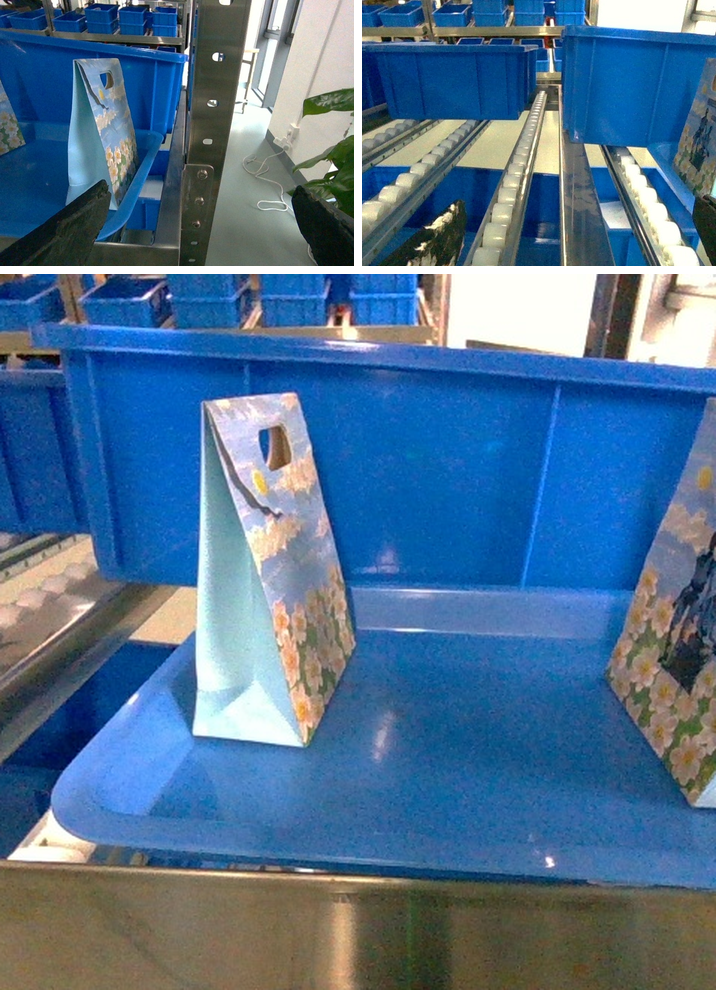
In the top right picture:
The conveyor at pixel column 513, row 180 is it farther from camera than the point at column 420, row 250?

yep

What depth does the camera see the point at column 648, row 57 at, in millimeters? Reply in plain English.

From where the picture was taken, the point at column 648, row 57 is about 383mm away.

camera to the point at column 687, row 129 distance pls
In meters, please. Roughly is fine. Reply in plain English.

Measured from the camera, the point at column 687, row 129 is 0.35m away.

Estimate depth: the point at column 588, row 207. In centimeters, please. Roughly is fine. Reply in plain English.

From the lens, the point at column 588, row 207 is about 30cm away.

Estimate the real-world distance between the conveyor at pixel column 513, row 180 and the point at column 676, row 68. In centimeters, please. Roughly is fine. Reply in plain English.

The distance of the conveyor at pixel column 513, row 180 from the point at column 676, row 68 is about 28cm.

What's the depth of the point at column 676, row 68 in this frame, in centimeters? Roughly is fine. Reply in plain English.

Along the camera's viewing axis, the point at column 676, row 68 is 38cm out.

